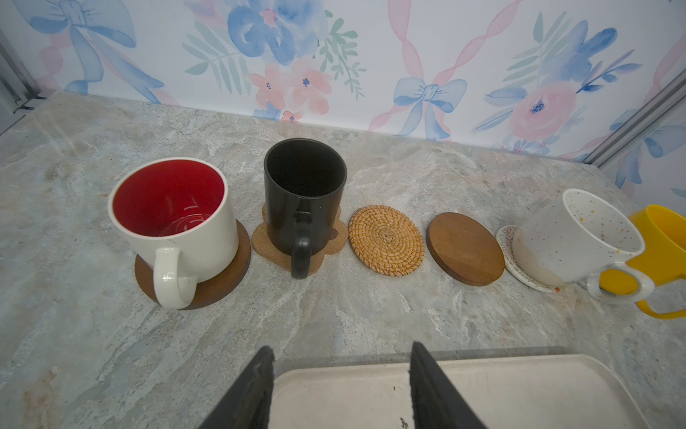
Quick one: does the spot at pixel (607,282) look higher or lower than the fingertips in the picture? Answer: Higher.
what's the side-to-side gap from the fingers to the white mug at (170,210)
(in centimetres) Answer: Left 16.2 centimetres.
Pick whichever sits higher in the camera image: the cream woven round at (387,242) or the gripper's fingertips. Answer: The cream woven round at (387,242).
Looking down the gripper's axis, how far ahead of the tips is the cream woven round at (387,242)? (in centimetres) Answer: Approx. 21.2 centimetres.
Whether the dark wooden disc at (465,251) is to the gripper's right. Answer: Yes.
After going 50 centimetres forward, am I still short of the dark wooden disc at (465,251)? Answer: No.
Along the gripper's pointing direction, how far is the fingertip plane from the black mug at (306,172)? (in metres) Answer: Approx. 0.214 metres.
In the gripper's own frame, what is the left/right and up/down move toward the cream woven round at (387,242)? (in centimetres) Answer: Right 6.9 centimetres, down 8.1 centimetres.
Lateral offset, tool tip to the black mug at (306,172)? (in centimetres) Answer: Left 3.4 centimetres.
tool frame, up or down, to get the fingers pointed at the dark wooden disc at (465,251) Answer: Down.
